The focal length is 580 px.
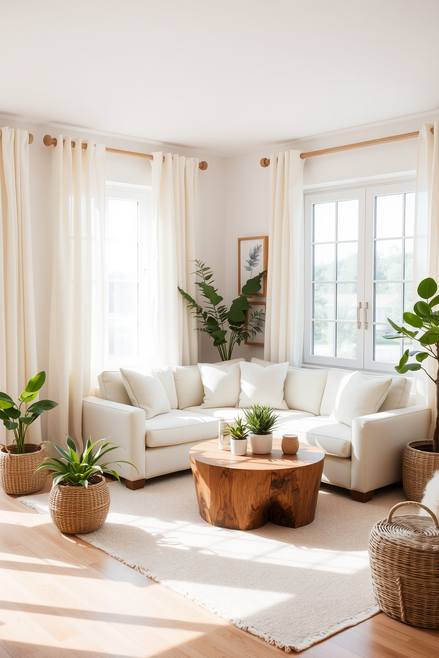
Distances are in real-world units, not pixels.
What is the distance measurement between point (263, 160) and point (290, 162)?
30 cm

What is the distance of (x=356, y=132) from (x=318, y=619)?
12.5ft

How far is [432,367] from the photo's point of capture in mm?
4227

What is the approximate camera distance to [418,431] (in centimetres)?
419

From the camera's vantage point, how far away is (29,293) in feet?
14.7

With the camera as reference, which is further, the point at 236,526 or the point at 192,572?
the point at 236,526

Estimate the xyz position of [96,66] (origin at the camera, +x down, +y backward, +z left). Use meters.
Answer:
(-1.56, -3.44, 0.73)

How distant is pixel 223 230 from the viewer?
19.8 feet

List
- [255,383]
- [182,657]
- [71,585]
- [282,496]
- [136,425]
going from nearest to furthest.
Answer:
[182,657], [71,585], [282,496], [136,425], [255,383]

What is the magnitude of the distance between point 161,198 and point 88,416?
6.89ft

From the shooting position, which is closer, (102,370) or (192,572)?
(192,572)

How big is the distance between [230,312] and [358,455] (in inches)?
84.5

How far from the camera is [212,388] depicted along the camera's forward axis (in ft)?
16.4

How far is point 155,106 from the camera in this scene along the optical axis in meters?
4.23

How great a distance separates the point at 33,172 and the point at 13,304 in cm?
111

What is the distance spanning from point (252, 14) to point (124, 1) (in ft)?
1.98

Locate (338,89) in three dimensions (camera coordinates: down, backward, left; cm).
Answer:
(-159, -385, -79)

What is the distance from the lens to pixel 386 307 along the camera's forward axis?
15.9 ft

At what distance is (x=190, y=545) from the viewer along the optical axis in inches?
127

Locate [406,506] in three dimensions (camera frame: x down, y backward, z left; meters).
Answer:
(1.19, -3.87, -1.25)

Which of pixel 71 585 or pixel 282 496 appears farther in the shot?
pixel 282 496

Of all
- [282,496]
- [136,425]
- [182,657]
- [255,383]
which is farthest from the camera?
[255,383]

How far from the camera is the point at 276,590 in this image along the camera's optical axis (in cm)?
270
